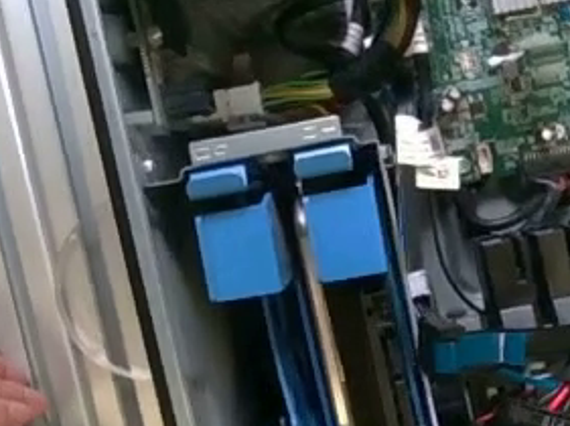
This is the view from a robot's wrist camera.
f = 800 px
Say how much deeper the surface at 9,402 sits than the disk @ 370,388. Measure in m. Answer: 0.145
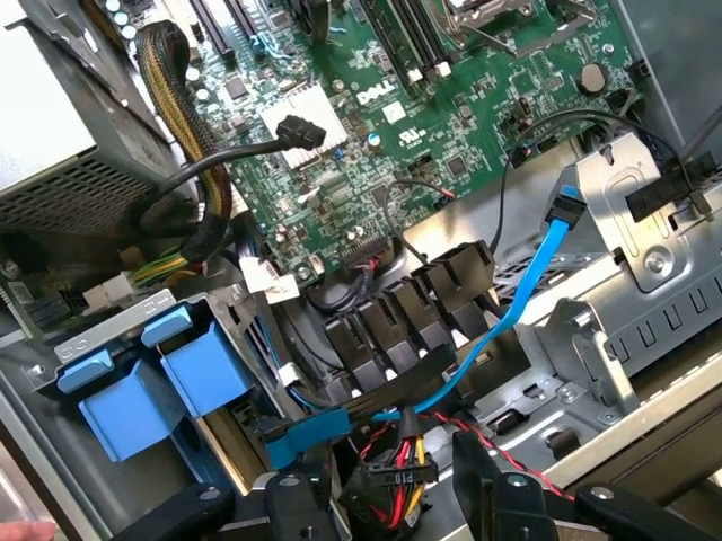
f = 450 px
Say how much deeper the surface at 394,284 sits than the surface at 168,399. Measure in m. Answer: 0.089
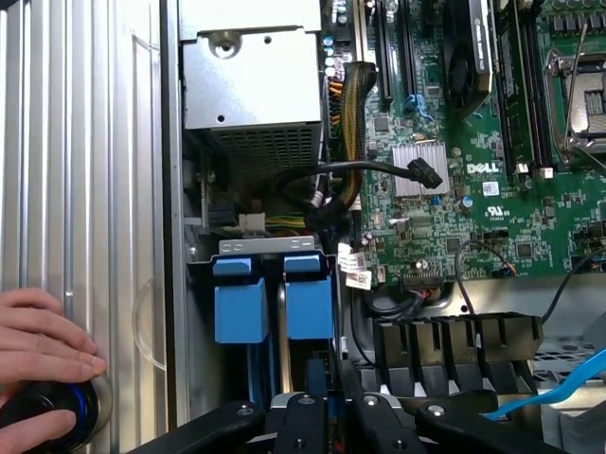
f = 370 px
Say how much deeper the surface at 415,20 sits than the surface at 301,218. Measure in m. Answer: 0.080
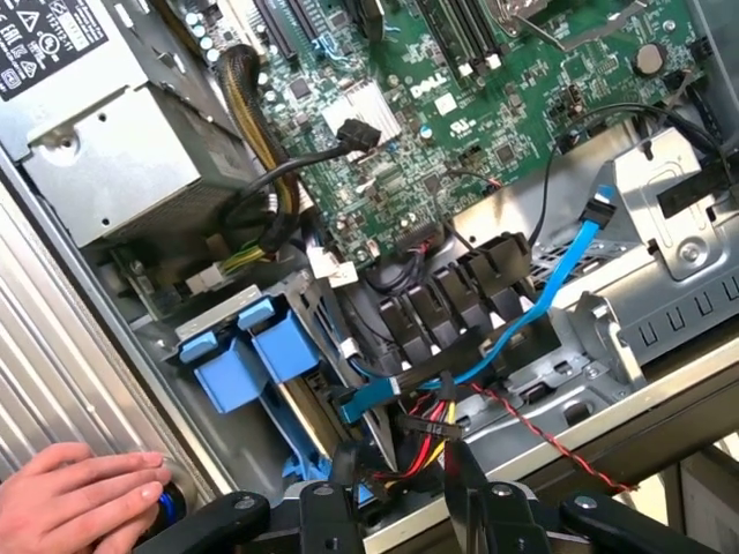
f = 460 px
Say how much deeper the surface at 708,109 sits than the surface at 671,252. Measure in m. Answer: 0.077
